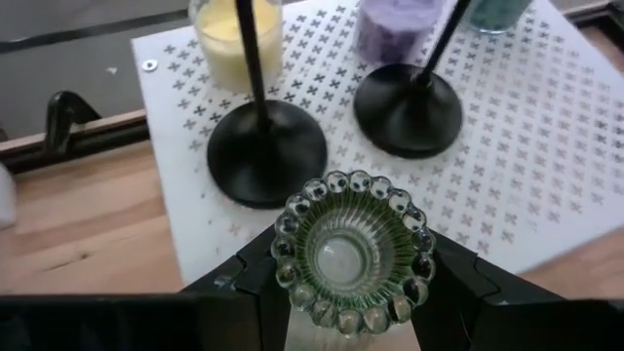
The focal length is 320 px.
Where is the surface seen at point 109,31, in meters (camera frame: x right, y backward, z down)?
(-1.008, -1.537, -0.721)

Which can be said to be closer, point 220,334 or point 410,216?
point 220,334

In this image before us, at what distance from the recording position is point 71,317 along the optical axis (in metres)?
0.04

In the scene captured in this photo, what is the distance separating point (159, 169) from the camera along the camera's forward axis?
0.18 meters

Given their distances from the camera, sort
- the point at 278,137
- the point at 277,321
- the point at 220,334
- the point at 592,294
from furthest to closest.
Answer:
the point at 592,294 → the point at 278,137 → the point at 277,321 → the point at 220,334

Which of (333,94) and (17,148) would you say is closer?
(333,94)

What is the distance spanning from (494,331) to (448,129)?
0.514 feet

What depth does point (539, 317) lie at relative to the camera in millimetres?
42

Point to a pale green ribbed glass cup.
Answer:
(351, 253)

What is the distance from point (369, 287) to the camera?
8.1 centimetres

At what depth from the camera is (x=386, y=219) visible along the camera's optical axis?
0.09m

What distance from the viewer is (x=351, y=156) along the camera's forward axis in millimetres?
193

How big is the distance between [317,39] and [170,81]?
0.343 ft

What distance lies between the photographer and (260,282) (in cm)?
6.2

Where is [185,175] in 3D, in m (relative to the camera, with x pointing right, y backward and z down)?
(-0.073, -0.178, -0.001)

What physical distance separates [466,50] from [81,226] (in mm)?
394

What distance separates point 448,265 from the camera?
0.07 m

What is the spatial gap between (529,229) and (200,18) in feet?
0.73
